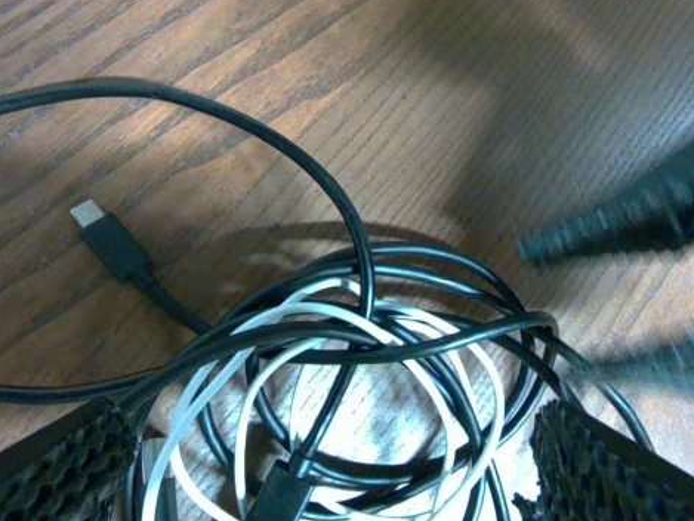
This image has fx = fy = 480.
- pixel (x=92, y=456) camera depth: 3.3 in
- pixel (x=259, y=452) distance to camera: 6.4 in
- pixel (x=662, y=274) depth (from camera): 9.2 in
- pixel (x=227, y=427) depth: 6.2 in
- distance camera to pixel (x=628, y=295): 8.9 in
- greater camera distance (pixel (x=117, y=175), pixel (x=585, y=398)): pixel (x=585, y=398)
